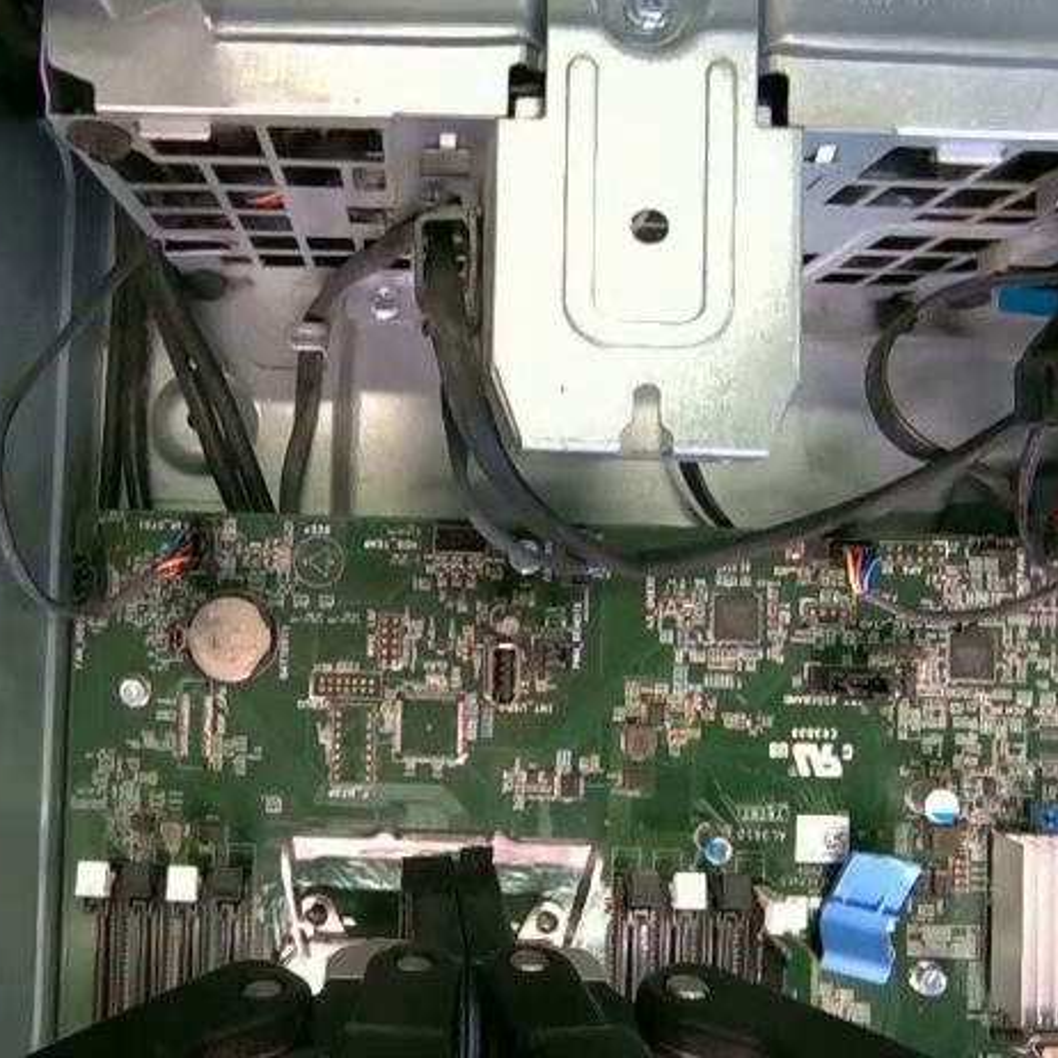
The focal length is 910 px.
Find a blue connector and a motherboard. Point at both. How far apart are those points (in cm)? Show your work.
Blue connector: pixel (864, 908), depth ~ 21.5 cm
Motherboard: pixel (782, 784), depth ~ 22.0 cm
Difference across the image ~ 3.4 cm
Depth difference = 22.0 - 21.5 = 0.5 cm
Distance = sqrt(difference across the image**2 + depth difference**2) = sqrt(3.4**2 + 0.5**2) = 3.4 cm
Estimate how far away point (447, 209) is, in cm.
16.2
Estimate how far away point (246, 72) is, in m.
0.145
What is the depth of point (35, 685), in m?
0.209
